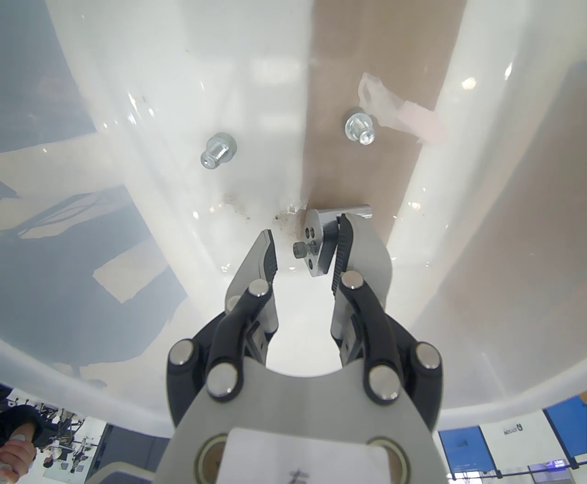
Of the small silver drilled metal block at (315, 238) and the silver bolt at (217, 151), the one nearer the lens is the silver bolt.
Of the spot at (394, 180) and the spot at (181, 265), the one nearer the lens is the spot at (394, 180).
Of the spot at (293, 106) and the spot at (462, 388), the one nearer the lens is the spot at (293, 106).
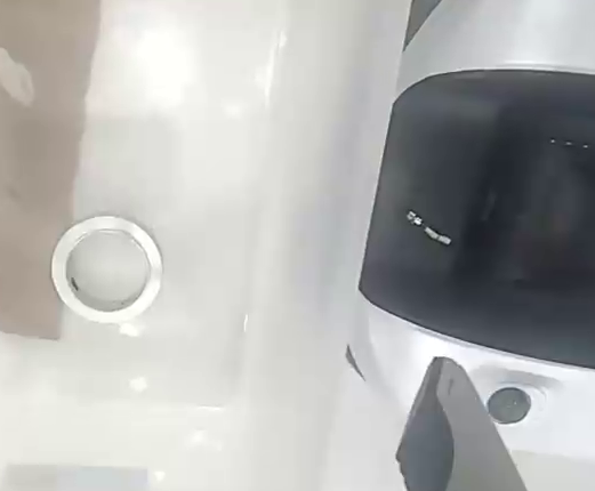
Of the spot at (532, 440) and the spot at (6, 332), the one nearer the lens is the spot at (6, 332).
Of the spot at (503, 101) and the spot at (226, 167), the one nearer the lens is the spot at (226, 167).
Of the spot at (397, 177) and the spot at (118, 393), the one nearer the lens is the spot at (118, 393).
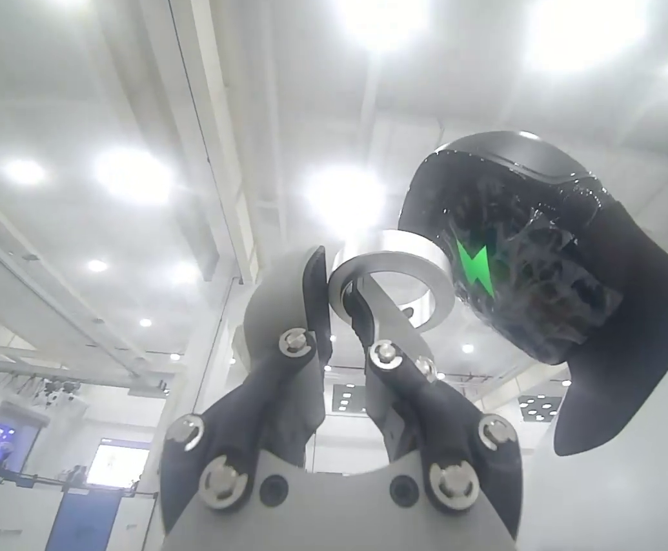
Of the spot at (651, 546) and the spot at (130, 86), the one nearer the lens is the spot at (651, 546).
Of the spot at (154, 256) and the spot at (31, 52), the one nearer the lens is the spot at (31, 52).
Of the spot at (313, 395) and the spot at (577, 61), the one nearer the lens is the spot at (313, 395).
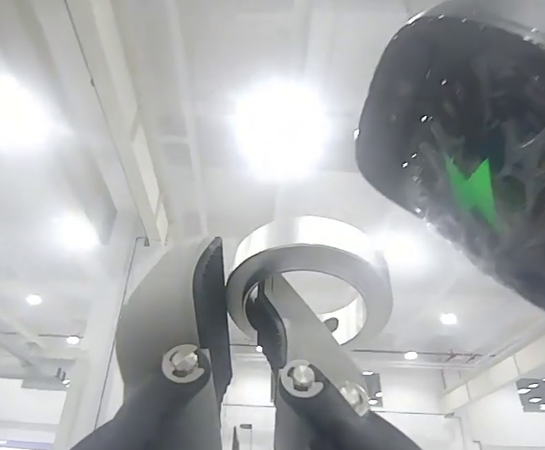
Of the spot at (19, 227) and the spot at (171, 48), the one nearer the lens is the spot at (171, 48).
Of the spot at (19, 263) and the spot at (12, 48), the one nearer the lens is the spot at (12, 48).
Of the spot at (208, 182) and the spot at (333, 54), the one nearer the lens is the spot at (333, 54).
